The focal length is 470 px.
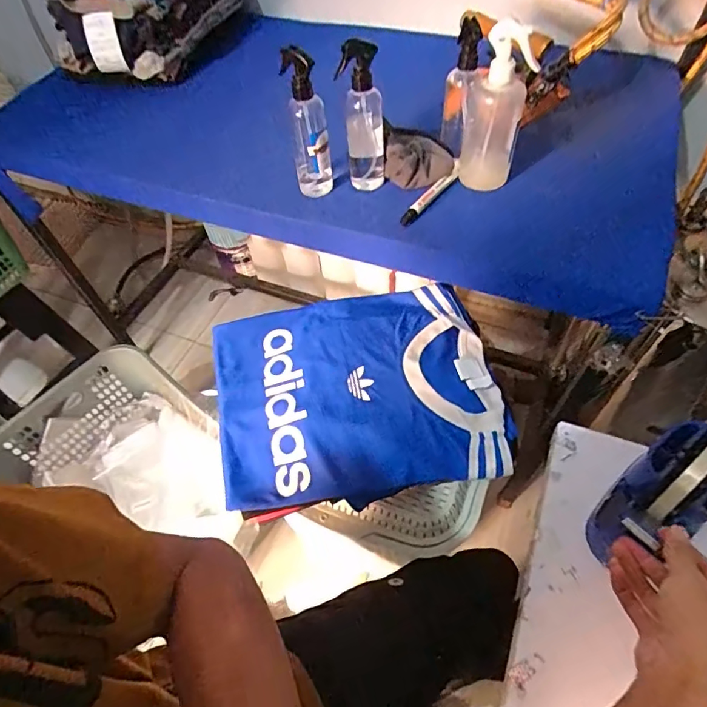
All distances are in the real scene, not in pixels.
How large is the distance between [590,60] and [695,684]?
98.3cm

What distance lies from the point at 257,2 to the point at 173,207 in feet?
2.531

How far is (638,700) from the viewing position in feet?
0.918

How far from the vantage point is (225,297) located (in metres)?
1.676

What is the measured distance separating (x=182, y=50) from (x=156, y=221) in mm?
1168

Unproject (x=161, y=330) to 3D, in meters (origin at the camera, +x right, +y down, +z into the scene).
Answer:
(-0.689, -0.082, 1.669)

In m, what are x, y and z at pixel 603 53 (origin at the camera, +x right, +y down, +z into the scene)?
(0.471, -0.566, 0.876)

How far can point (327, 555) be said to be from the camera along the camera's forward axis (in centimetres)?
106.8

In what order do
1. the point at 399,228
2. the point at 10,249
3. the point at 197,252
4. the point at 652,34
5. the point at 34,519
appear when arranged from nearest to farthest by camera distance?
the point at 34,519 → the point at 399,228 → the point at 652,34 → the point at 10,249 → the point at 197,252

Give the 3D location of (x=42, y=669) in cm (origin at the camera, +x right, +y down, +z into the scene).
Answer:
(-14.1, 14.4, 21.2)

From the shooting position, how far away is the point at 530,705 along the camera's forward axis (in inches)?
15.52

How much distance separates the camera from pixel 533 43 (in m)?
0.694

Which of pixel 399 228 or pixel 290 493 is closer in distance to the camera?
pixel 290 493

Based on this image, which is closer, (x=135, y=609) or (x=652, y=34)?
(x=135, y=609)

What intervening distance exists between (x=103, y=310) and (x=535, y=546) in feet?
4.418

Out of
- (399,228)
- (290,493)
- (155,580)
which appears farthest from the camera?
(399,228)

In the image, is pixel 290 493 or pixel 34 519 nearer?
pixel 34 519

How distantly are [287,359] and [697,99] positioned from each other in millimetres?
960

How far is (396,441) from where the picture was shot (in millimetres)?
571

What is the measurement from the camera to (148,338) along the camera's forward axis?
165.6 centimetres

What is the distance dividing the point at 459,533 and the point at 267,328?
39.5 centimetres

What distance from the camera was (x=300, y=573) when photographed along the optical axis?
3.484ft

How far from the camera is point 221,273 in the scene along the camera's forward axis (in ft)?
5.337
